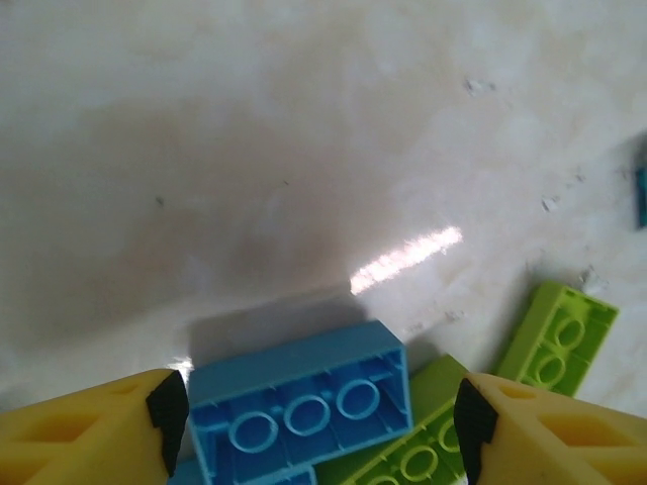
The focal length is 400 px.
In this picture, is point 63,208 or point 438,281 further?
point 438,281

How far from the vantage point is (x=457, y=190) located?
0.450 feet

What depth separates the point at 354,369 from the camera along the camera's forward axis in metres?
0.123

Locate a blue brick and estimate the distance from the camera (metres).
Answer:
[303,399], 0.115 metres

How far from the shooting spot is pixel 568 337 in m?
0.153

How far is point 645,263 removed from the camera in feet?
0.552

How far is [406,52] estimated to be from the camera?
0.122 meters

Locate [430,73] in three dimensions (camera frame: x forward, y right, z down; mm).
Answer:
(125, 36, -55)

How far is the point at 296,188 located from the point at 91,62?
6.3 centimetres

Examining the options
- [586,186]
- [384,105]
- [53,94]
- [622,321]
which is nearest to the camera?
[53,94]

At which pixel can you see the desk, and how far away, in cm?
(253, 152), 11.7 cm

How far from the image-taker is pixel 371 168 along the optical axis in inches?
5.01

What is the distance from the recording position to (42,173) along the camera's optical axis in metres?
0.104

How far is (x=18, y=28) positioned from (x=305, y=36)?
0.072 m

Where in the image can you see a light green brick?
(404, 455)

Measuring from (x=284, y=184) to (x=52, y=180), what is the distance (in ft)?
0.207

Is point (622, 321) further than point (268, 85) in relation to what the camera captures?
Yes

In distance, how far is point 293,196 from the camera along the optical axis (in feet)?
0.403

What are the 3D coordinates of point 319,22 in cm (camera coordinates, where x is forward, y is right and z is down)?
(11.4, 0.1, -6.4)

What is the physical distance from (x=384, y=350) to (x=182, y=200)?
7.3 cm
